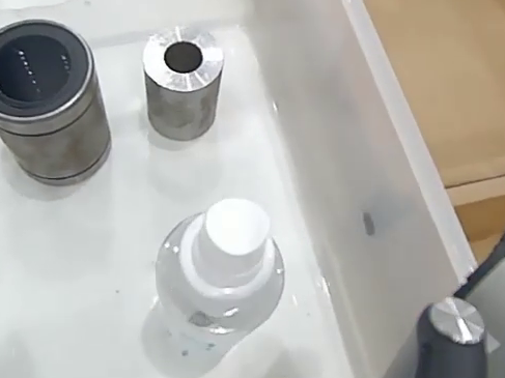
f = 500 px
[request] Suppose a leash fixed at the camera lets a toy go as far as the small bottle at (215, 288) at most. Could the toy get to the steel bushing?
a) yes b) no
[reply] b) no
[request] Consider two claims. First: the small bottle at (215, 288) is farther from the lens than the linear bearing. Second: the linear bearing is farther from the lens than the small bottle at (215, 288). Which one is wrong, the first claim or the second claim?
a) the first claim b) the second claim
[reply] a) the first claim
[request] In top-left-origin pixel coordinates, is the y of the small bottle at (215, 288) minus the y of the linear bearing positive or negative?
a) negative b) positive
[reply] b) positive
[request] After rotating the picture half a turn, is the linear bearing on the right or left of the steel bushing?
a) left b) right
[reply] b) right
[request] Pulling a blind down over this picture from the top, which disappears first: the small bottle at (215, 288) or the steel bushing?
a) the steel bushing b) the small bottle
[reply] a) the steel bushing
